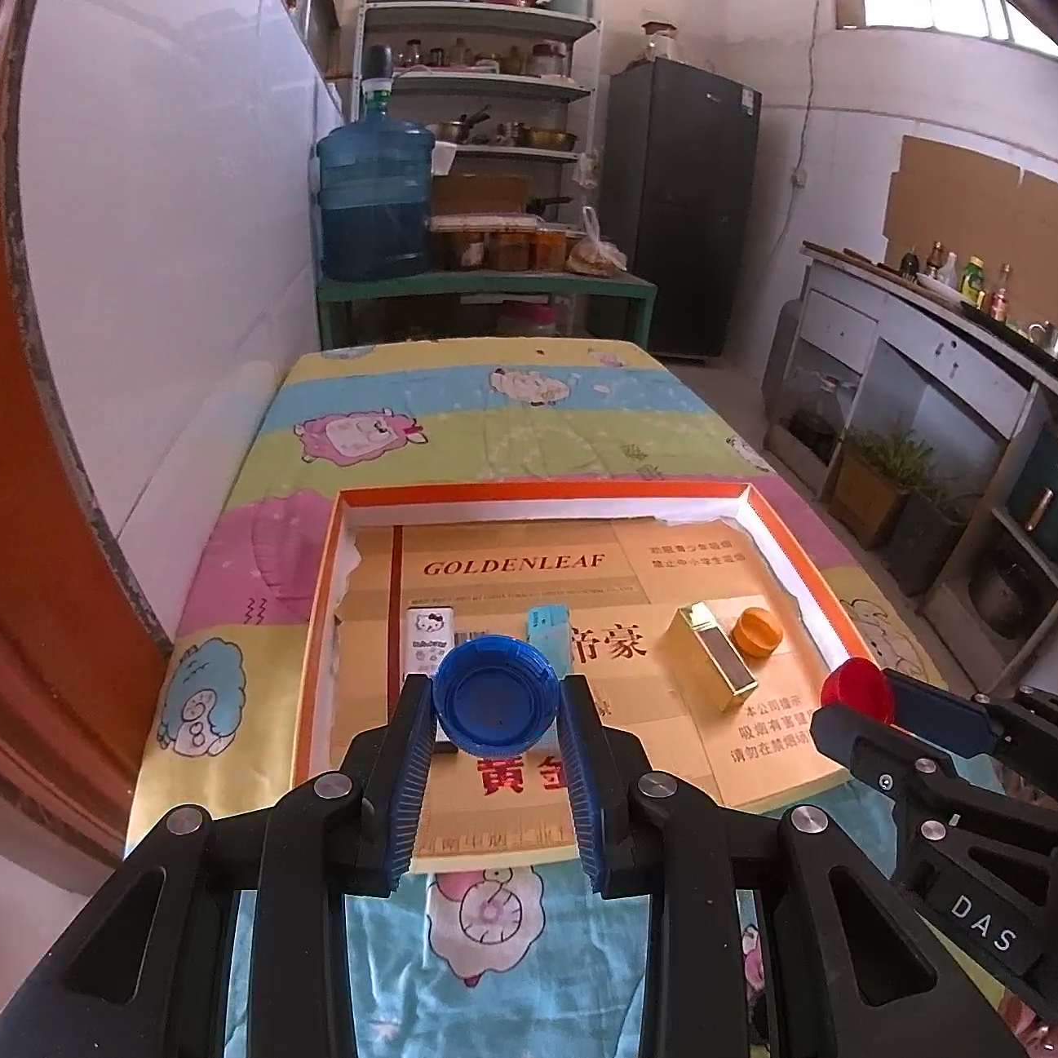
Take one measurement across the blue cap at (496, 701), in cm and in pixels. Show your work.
Real size ≈ 3.1 cm
Edge pixels: (496, 635), (496, 759)
Size in the image = 759 − 635 = 124 px
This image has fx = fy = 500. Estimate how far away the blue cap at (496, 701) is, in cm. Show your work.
Distance = focal length × real size ÷ size in the image = 500 × 3.1 ÷ 124 = 12.5 cm
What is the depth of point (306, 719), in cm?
19.9
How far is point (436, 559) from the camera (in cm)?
31.5
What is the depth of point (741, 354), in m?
2.20
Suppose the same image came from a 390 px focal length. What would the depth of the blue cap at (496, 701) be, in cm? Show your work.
Distance = focal length × real size ÷ size in the image = 390 × 3.1 ÷ 124 = 9.8 cm
